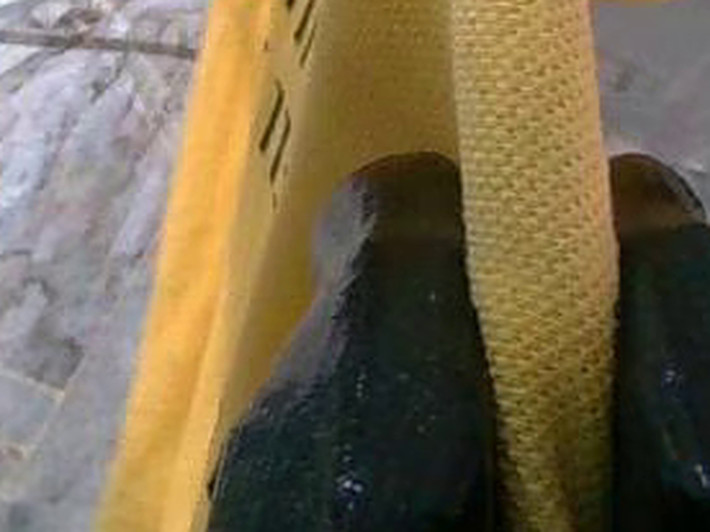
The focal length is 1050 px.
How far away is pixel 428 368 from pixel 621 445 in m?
0.013

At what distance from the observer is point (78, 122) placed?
1.175 m

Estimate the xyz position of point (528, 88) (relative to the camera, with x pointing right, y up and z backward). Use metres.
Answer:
(0.011, 0.012, -0.068)

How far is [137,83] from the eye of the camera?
1.230 metres

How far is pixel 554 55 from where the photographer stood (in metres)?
0.068

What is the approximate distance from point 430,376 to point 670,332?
0.014 m

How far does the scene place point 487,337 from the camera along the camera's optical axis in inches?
2.58

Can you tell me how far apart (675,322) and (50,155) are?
113.4 centimetres

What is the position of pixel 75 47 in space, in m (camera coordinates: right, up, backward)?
(-0.321, 0.256, -1.251)

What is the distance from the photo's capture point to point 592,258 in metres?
0.066

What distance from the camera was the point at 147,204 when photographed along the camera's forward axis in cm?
111.5

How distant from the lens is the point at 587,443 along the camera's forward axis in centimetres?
6.5

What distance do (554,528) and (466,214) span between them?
20 millimetres

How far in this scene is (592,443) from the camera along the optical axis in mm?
65

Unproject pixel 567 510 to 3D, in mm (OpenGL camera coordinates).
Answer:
(13, -15, -65)

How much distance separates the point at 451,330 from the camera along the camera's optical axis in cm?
6.2
